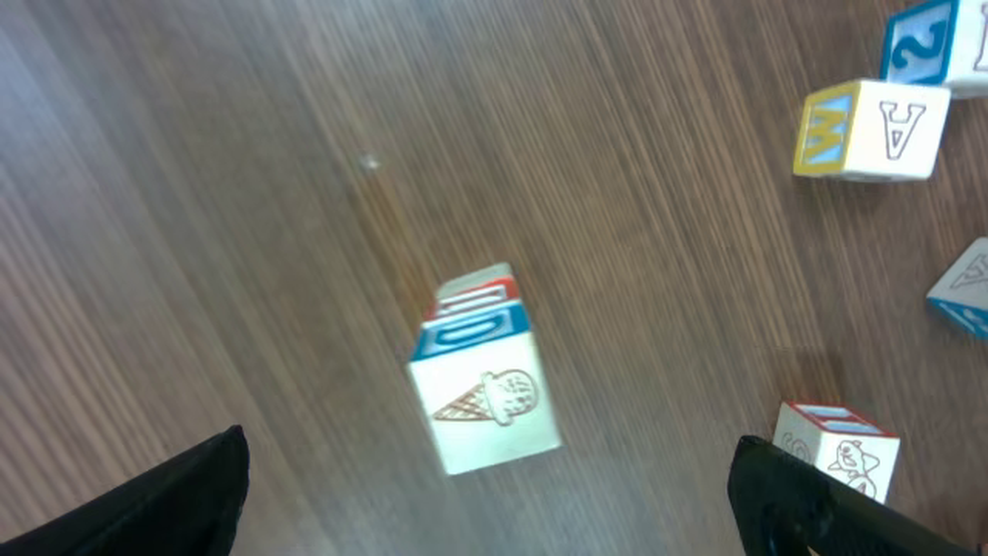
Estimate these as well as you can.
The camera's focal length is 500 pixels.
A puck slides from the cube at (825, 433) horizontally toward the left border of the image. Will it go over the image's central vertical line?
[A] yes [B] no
[A]
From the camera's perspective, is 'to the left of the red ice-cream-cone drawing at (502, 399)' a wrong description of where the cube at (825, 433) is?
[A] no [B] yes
[B]
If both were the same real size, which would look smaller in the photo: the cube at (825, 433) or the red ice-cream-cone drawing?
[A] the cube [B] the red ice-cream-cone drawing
[A]
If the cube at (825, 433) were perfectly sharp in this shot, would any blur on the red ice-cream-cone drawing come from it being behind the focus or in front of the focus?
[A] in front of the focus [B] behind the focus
[A]
